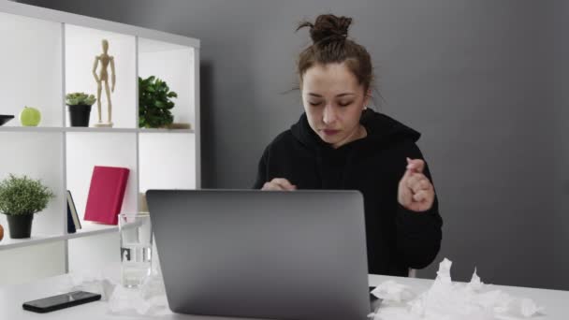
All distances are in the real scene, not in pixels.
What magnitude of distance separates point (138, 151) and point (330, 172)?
139 centimetres

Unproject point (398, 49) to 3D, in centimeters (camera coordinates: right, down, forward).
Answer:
(53, -52, 290)

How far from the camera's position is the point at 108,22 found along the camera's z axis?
283 cm

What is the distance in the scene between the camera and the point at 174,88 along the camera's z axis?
338 cm

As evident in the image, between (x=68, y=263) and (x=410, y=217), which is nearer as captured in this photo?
(x=410, y=217)

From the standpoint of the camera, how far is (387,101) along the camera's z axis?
292cm

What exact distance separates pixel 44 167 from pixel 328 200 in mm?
2037

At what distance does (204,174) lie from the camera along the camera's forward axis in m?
3.52

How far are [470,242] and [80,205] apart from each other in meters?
1.89

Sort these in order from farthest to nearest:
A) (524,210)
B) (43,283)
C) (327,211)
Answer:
(524,210)
(43,283)
(327,211)

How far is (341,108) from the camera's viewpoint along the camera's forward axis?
71.1 inches

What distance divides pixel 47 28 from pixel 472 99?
186 cm

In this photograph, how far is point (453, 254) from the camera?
2.78 m

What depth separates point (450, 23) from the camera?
277 cm

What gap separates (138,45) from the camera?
3.07 meters

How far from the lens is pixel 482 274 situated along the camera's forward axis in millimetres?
2746

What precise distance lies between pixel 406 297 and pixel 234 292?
35cm

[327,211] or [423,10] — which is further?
[423,10]

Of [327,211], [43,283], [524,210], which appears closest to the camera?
[327,211]

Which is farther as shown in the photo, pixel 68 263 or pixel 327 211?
pixel 68 263

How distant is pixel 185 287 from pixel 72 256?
2.23 meters

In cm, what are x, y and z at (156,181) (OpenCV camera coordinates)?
(-70, 12, 340)

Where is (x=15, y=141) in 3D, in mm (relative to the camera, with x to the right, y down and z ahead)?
(-1158, -79, 2676)
